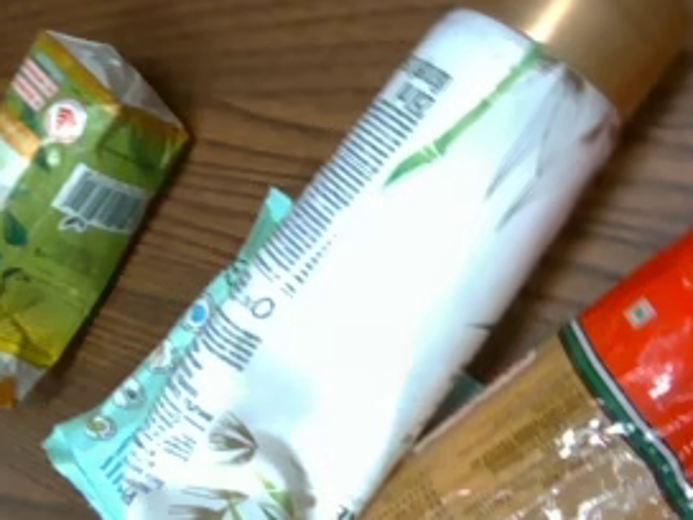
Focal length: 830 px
Question: Please tell me the depth of the spot at (146, 498) as seen from the camera. Measure in m.
Answer: 0.207 metres.

Question: Out of the spot at (342, 228) and the spot at (72, 141), which is closer in?
Answer: That's the spot at (342, 228).

Question: Estimate depth: the spot at (31, 322). Measure in m.
Answer: The camera is 0.300 metres from the spot at (31, 322).

Question: distance camera the spot at (80, 192)
Measure in m.
Answer: The depth is 0.274 metres.

Question: Work out how far the spot at (398, 302) is from the camera's viewpoint. Measure in m.
Answer: It's roughly 0.197 metres from the lens.

Question: What's the depth of the spot at (192, 276) in this frame (m)?
Answer: The depth is 0.293 metres.

Question: Quick check: how far is the spot at (192, 276) from the spot at (80, 192) (m)?
Answer: About 0.049 metres, straight-line.

Question: What's the spatial distance between the spot at (342, 228) and the spot at (31, 322) (m)?
Answer: ~0.161 metres

